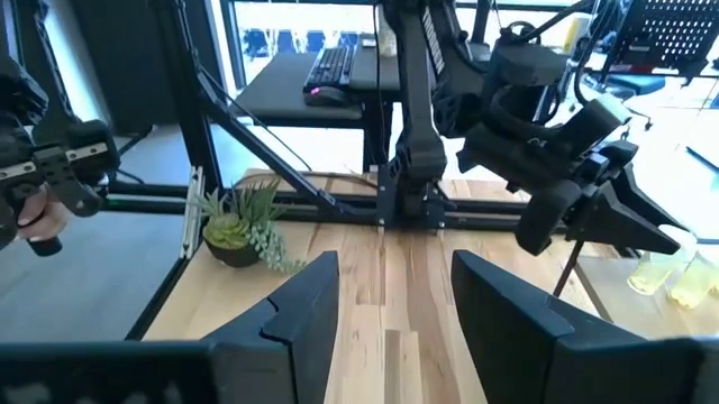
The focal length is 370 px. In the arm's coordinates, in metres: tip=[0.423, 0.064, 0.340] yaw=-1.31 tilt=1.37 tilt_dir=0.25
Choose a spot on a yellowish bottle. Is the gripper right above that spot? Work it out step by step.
Yellowish bottle: pixel (657, 267)
Spot straight below the gripper: below the picture
Gap right in the picture ≈ 0.314 m
Gap up in the picture ≈ 0.213 m
Picture right, in the arm's axes = (cos(yaw), sin(yaw)) = (cos(-1.31), sin(-1.31)) = (0.258, -0.966)
Picture up, in the arm's axes = (-sin(yaw), cos(yaw)) = (0.966, 0.258)
Move = gap right × picture right + gap up × picture up = 0.314 × (0.258, -0.966) + 0.213 × (0.966, 0.258) = (0.287, -0.248) m
Goal = tip + move = (0.423, 0.064) + (0.287, -0.248) = (0.710, -0.184) m
Length of the move = √(0.287² + (-0.248)²) = 0.379 m
Lined up (within 0.02 m)? 0.379 ≥ 0.02, so no
